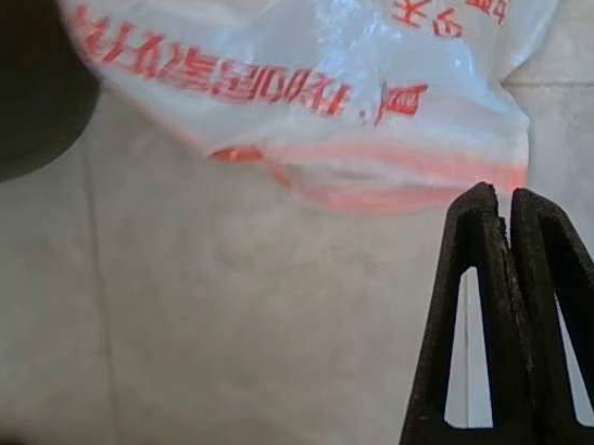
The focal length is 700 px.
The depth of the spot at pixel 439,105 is 47 centimeters.
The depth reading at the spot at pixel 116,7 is 41 centimeters.
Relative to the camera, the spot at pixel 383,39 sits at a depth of 42 centimeters.
